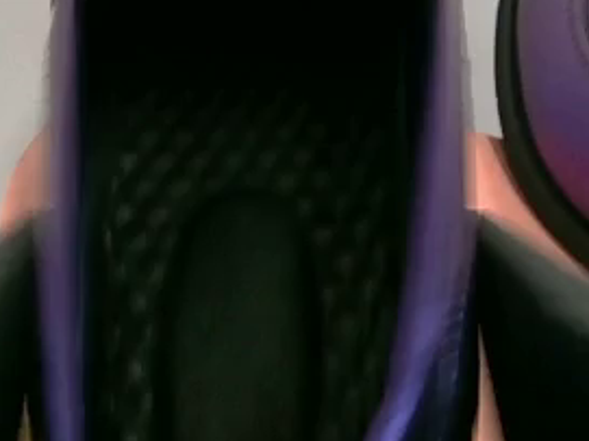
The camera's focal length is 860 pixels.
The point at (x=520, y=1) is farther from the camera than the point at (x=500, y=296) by 22.2 centimeters.
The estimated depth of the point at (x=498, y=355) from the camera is 13.7 centimeters.
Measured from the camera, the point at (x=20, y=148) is 49.9 centimeters away.
